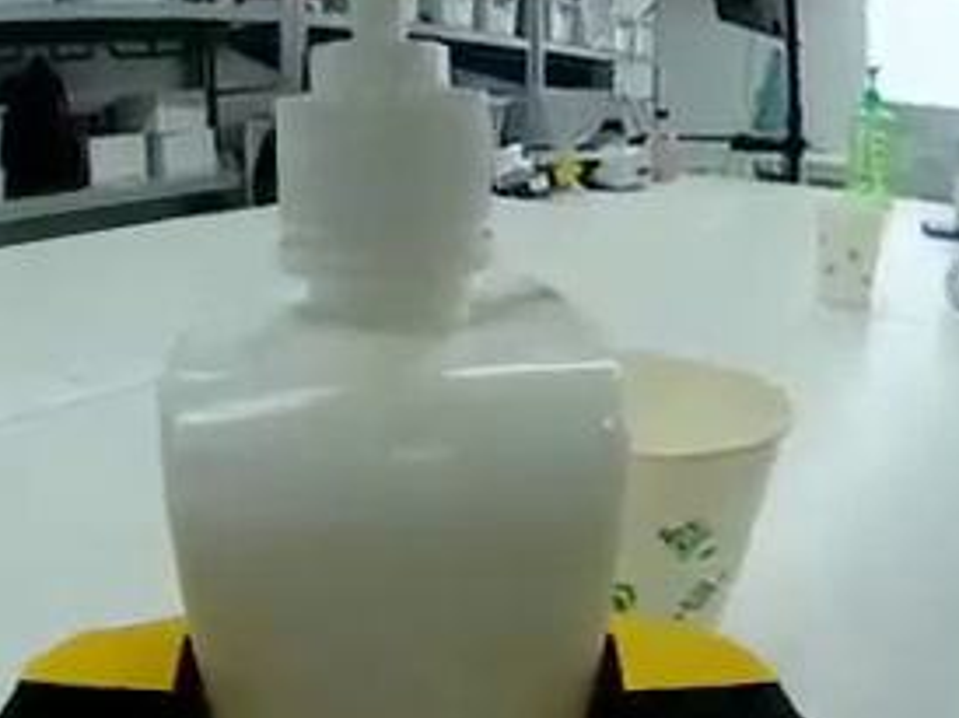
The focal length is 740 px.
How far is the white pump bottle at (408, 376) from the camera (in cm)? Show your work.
Physical size ≈ 5.3 cm
Opposite edges: (161, 385), (612, 370)
Size in pixels = √((612 - 161)² + (385 - 370)²) = 451 px
Depth = focal length · physical size / size in pixels = 740 · 5.3 / 451 = 8.7 cm
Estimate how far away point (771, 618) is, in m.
0.210
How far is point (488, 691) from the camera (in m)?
0.086
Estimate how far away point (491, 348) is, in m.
0.087
